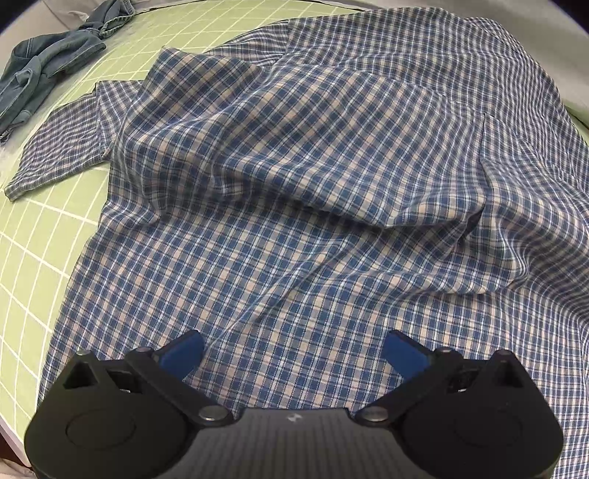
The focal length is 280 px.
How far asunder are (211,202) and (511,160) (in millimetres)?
280

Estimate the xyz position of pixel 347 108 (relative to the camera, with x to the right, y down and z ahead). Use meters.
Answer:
(0.042, -0.121, 0.188)

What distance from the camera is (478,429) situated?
4.3 cm

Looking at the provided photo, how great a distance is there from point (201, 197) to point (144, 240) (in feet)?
0.192

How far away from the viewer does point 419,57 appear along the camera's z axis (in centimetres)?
22.5

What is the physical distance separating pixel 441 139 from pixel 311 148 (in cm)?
11.9

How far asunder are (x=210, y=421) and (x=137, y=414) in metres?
0.019

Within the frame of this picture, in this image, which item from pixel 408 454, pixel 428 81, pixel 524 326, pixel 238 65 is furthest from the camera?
pixel 428 81

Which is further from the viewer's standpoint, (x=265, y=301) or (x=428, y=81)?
(x=428, y=81)

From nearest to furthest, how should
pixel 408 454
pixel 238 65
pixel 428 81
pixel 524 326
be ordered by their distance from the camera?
pixel 408 454
pixel 524 326
pixel 238 65
pixel 428 81

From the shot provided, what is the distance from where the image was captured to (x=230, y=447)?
0.046 metres

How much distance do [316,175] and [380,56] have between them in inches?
7.75

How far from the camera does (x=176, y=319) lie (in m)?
0.177

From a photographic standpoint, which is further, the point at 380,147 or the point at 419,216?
the point at 380,147

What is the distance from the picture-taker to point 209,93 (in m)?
0.175

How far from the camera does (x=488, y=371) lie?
0.218 ft

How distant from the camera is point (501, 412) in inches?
1.81

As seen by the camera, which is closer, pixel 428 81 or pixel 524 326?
pixel 524 326

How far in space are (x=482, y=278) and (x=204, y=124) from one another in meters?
0.220

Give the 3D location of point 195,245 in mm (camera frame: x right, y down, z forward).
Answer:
(-73, -12, 193)

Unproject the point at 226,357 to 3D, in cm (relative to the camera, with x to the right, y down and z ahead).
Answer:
(-4.4, 6.2, 16.6)

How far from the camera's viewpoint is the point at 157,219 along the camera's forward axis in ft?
0.644

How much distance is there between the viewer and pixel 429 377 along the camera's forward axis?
72mm
